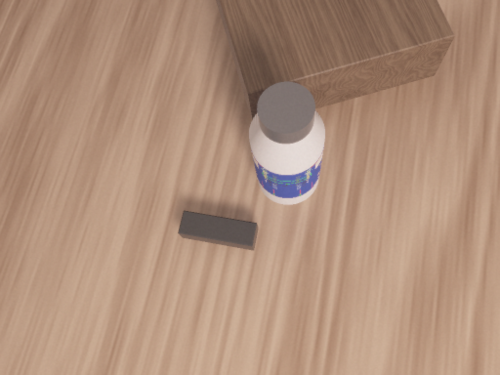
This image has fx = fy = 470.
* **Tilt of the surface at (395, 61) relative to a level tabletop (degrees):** 90
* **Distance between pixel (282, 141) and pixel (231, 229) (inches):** 3.5
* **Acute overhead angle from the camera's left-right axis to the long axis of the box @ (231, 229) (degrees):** 11
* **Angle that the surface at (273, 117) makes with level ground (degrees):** 0
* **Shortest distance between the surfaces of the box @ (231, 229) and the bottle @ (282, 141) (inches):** 0.9
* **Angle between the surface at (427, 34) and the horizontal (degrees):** 0
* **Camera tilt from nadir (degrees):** 20
